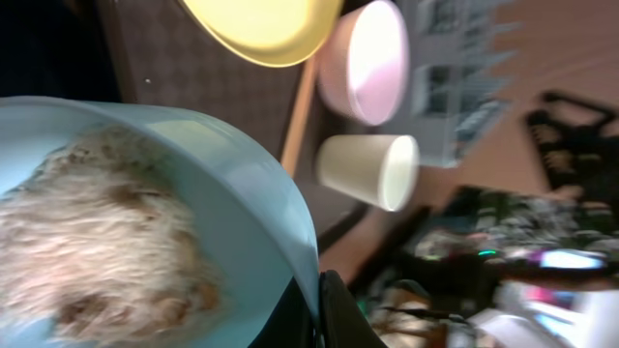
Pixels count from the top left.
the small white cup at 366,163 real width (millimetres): 65
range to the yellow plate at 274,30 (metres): 0.26
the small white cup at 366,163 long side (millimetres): 105
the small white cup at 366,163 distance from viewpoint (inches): 11
